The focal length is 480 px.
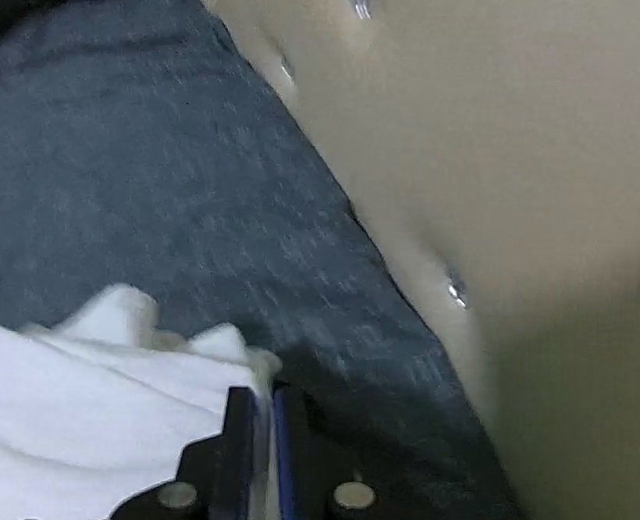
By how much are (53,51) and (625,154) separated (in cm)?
53.7

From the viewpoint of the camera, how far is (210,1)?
392 millimetres

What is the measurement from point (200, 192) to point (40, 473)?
0.652ft

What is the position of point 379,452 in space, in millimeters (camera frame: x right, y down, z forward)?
(28, 84, 198)

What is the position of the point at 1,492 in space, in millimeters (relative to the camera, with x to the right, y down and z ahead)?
(-103, 77, 118)

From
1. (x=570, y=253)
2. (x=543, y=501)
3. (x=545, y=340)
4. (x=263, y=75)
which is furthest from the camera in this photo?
(x=263, y=75)

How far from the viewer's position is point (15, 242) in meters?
0.298

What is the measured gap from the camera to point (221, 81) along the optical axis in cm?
34.7

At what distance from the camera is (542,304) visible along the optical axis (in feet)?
0.431

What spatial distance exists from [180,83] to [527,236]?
1.033 ft

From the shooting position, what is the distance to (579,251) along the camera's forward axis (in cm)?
10.9

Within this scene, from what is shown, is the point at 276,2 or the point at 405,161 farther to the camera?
the point at 276,2

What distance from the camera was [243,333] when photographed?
23.5 centimetres

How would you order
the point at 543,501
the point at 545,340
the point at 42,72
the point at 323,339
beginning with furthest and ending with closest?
the point at 42,72
the point at 323,339
the point at 543,501
the point at 545,340

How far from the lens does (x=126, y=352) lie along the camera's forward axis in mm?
150

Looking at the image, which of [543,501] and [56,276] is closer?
[543,501]

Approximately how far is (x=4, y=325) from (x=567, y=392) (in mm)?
311

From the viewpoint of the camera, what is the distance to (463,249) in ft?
0.545

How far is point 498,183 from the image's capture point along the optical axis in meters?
0.133

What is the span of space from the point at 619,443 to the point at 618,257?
5.5 cm

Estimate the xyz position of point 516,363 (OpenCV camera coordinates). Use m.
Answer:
(0.070, 0.035, 0.155)

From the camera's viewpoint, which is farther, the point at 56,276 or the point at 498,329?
the point at 56,276

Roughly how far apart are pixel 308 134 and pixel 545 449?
218 millimetres
